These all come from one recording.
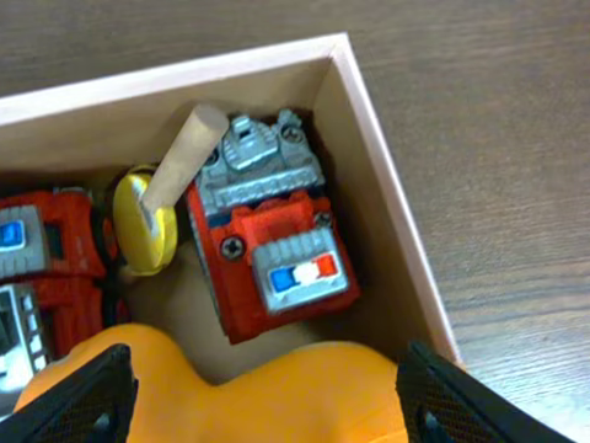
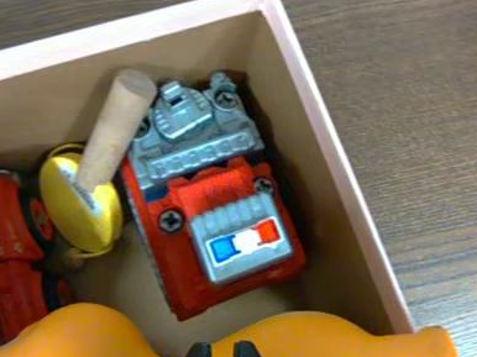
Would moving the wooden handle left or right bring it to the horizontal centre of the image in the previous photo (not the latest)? right
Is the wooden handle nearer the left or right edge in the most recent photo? left
